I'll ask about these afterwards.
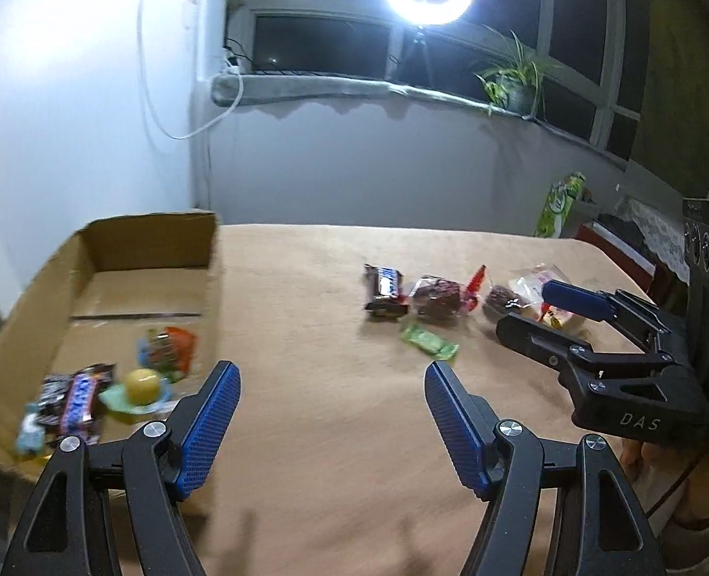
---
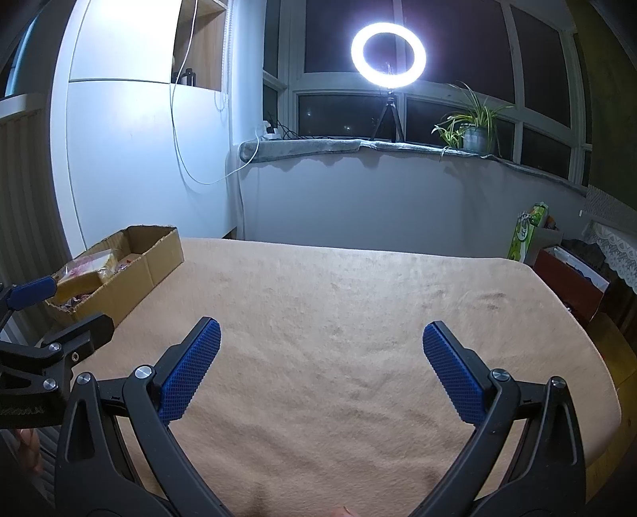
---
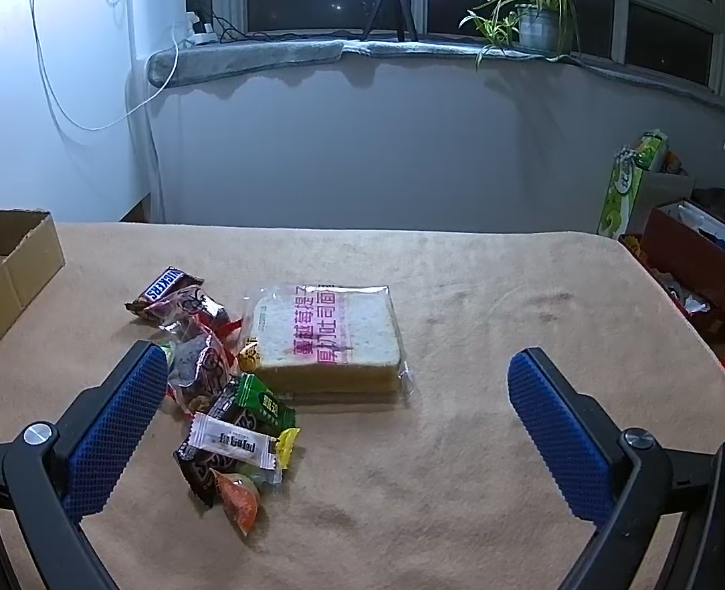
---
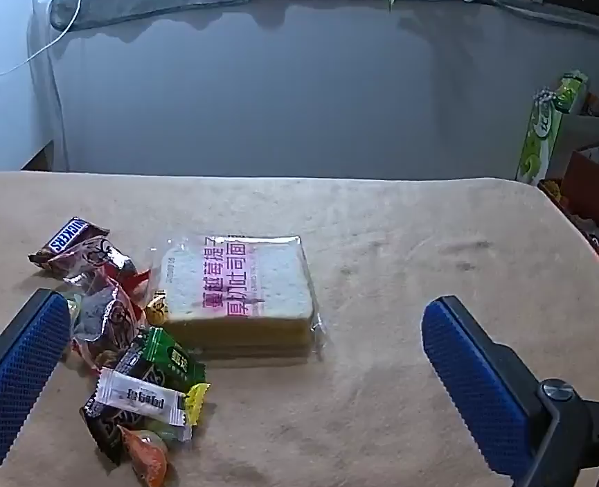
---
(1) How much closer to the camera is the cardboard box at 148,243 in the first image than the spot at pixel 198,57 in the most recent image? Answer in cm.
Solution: 48.9 cm
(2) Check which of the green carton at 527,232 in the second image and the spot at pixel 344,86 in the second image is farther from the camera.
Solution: the spot at pixel 344,86 in the second image
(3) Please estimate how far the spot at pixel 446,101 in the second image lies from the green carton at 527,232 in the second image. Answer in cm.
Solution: 101.9 cm
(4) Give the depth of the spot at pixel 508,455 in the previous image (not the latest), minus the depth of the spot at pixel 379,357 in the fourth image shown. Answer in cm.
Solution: -4.1 cm
